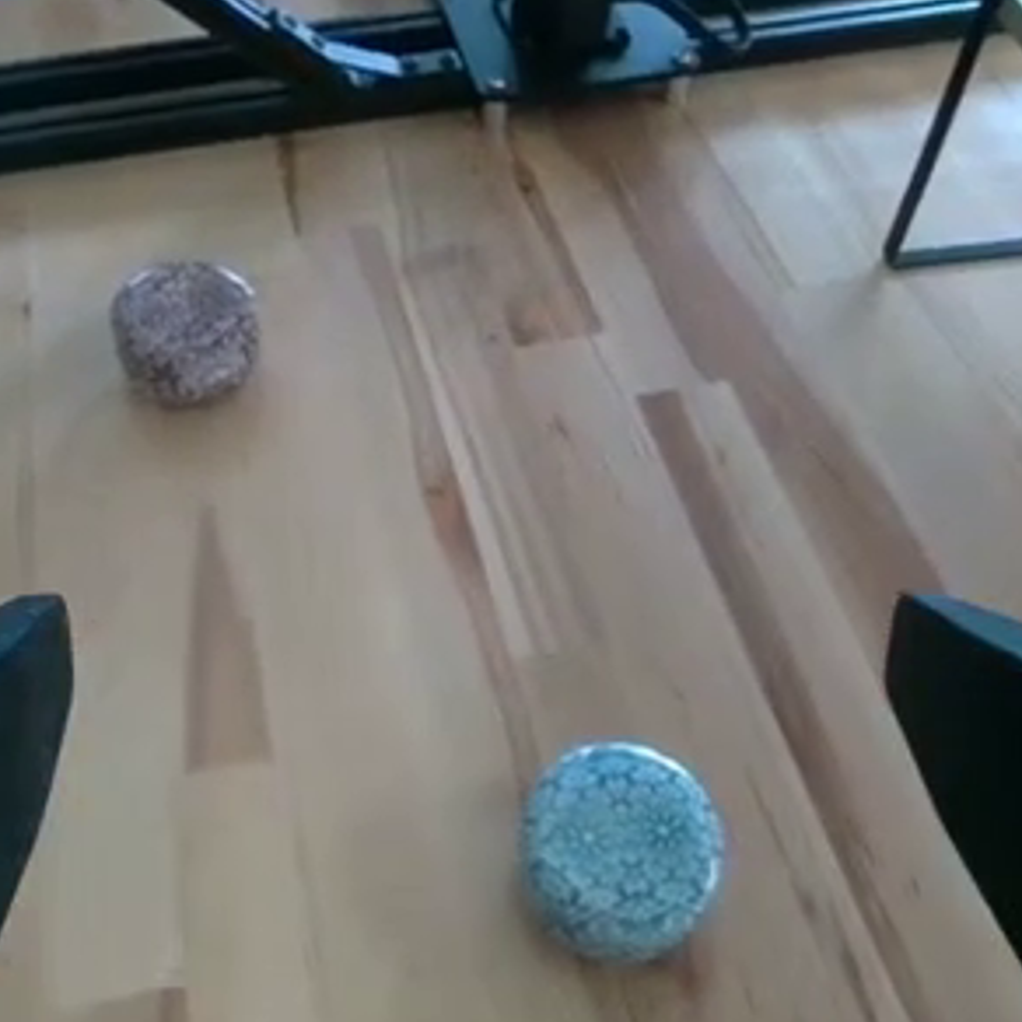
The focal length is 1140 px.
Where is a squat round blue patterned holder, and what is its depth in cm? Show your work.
Position in the image: (621, 820)
Edges: (623, 743), (623, 960)
Size in pixels = 960 - 743 = 217 px
True size ≈ 6.5 cm
Distance from the camera = focal length * true size / size in pixels = 1140 * 6.5 / 217 = 34.1 cm
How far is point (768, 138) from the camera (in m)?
0.62
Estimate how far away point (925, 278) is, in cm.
55.5
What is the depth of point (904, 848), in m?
0.39
